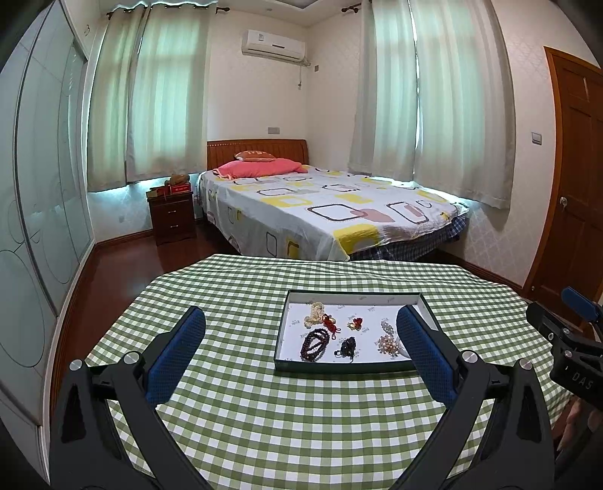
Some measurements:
I'd like the distance from the camera to the nightstand seen at 172,217. Round it. Say it as you would aloud.
Answer: One hundred ninety-nine centimetres.
I'd like the distance from the camera to the bed seen at 324,215. Round it. Say it as you would aloud.
Answer: Ninety-seven centimetres.
I'd like the distance from the camera to the green checked table seen at 264,426. Round it. Say it as you would aloud.
Answer: Twenty-six centimetres.
I'd like the distance from the camera to the dark-rimmed tray seen at 339,368. Round it. Say it as you would aloud.
Answer: Thirty-five centimetres.
I'd like the distance from the camera to pixel 470,274. Round it. Say it as you would aloud.
Answer: Seventy centimetres.
I'd like the distance from the camera to pixel 131,146. Round it. Say it as you would aloud.
Answer: One hundred sixty-seven centimetres.
Estimate the distance from the camera to pixel 364,425. Round it. Say it as you would aloud.
Answer: Twenty-six centimetres.
How much distance separates the camera from pixel 365,332? Round it. Say it as you would aloud.
Answer: Forty-five centimetres.
